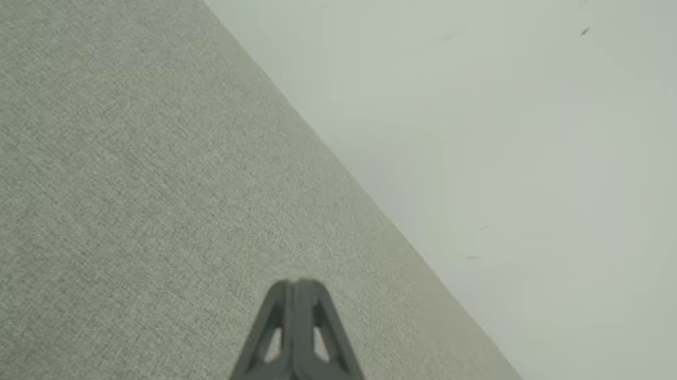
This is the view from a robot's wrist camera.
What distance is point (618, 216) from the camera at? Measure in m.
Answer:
0.658 meters
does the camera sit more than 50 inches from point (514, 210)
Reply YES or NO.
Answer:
NO
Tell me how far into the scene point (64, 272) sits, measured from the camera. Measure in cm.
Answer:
17.0 centimeters
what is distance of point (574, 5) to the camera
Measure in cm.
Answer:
55.0 centimeters
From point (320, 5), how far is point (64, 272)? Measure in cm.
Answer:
46.2 centimeters
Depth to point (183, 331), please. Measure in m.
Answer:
0.197 meters
